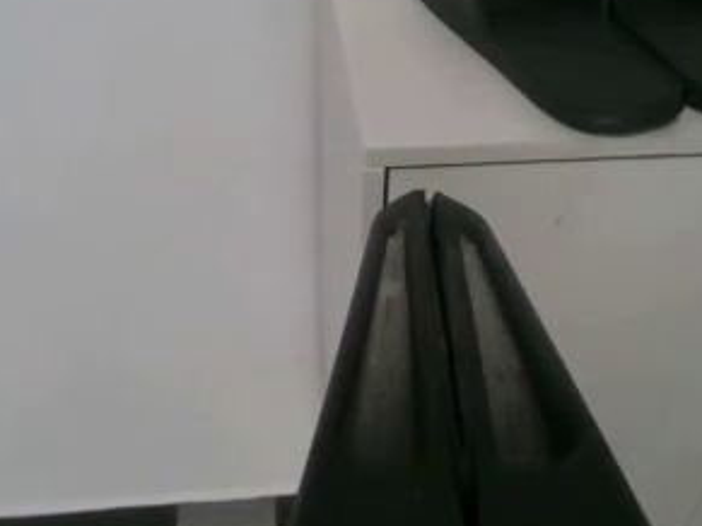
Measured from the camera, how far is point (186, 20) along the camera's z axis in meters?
0.529

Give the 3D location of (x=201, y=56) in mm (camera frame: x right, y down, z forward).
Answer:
(-106, -144, 545)

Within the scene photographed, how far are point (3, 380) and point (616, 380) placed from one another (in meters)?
0.551

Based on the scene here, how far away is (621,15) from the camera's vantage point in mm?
367

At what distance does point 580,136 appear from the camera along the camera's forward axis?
30.7 cm

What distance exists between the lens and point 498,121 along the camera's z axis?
31.1 cm

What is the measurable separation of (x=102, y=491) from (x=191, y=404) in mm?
169

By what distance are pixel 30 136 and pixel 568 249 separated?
1.333ft

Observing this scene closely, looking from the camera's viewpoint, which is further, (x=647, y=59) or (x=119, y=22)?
(x=119, y=22)

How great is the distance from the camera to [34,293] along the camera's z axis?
657mm

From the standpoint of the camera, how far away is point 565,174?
1.035 ft

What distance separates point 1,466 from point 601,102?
0.716 m

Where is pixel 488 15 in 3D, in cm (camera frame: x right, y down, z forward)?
(6.2, -11.3, 35.5)

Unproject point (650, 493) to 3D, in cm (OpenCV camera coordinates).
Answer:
(19.0, 14.7, 50.1)

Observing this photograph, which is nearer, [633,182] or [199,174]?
[633,182]

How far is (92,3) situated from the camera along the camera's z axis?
20.28 inches

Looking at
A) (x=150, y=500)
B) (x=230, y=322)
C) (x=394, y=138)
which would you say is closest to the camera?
(x=394, y=138)

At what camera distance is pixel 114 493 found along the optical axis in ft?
2.769

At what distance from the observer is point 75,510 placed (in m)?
0.852

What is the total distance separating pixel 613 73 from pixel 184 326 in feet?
1.549

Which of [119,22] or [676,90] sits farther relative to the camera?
[119,22]

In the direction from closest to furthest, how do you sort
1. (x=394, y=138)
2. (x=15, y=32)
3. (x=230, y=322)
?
(x=394, y=138) → (x=15, y=32) → (x=230, y=322)

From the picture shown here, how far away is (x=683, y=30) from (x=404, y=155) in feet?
0.530
